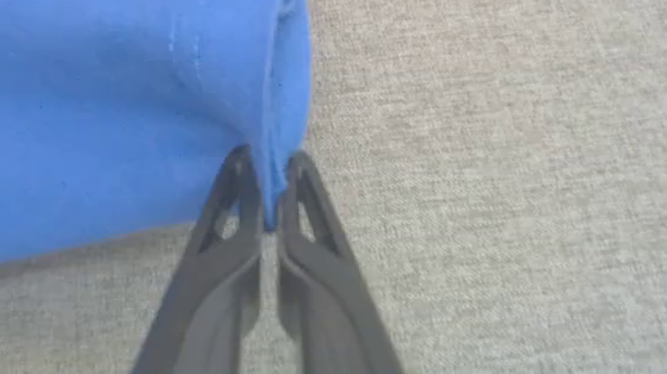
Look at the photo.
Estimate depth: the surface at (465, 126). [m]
The surface at (465, 126) sits about 0.162 m away.

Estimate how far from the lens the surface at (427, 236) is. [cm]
The surface at (427, 236) sits about 15.4 cm away.

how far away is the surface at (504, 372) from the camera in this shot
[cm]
Around 14.8 cm.

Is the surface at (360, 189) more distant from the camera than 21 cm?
No.

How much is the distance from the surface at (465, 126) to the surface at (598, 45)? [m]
~0.046 m

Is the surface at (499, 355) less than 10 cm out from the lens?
No.

